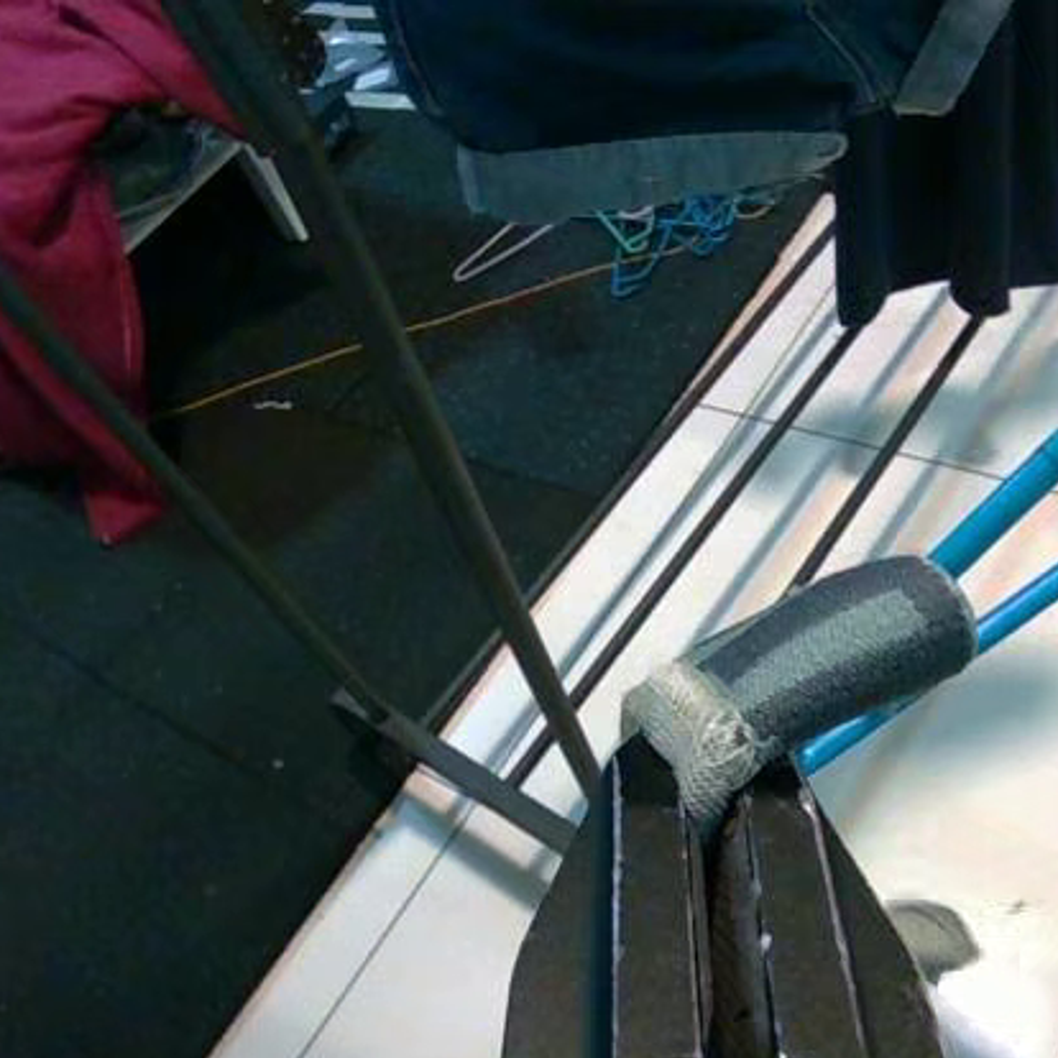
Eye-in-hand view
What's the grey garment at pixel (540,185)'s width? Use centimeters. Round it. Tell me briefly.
That'd be about 3 cm.
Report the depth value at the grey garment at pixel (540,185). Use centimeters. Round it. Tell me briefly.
Approximately 53 cm.
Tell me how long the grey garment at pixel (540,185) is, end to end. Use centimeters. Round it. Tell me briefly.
Roughly 20 cm at its longest.
